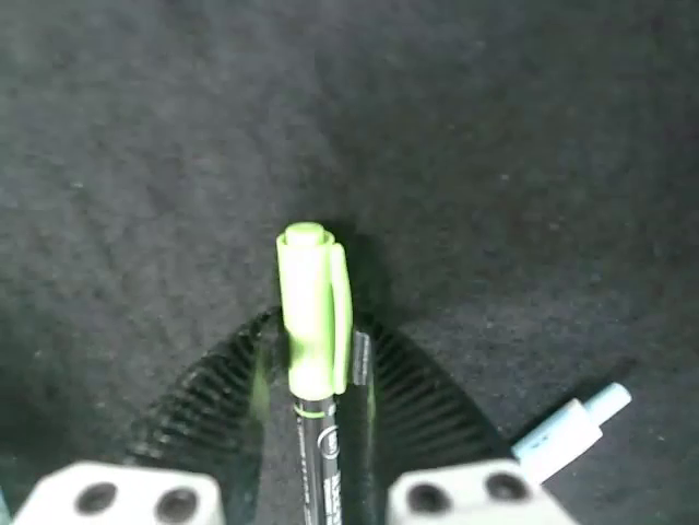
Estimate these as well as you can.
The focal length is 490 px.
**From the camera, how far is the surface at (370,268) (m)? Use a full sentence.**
The z-distance from the camera to the surface at (370,268) is 0.119 metres.

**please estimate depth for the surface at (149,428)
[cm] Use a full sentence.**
From the lens, the surface at (149,428) is about 8.7 centimetres away.

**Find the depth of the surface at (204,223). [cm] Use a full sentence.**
The distance between the lens and the surface at (204,223) is 11.4 centimetres.

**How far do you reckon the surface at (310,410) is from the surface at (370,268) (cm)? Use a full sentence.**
Taking depth into account, the surface at (310,410) and the surface at (370,268) are 3.8 centimetres apart.

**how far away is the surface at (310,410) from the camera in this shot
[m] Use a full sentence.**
In this image, the depth of the surface at (310,410) is roughly 0.123 metres.

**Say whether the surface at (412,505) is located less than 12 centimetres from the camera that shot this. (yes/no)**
Yes

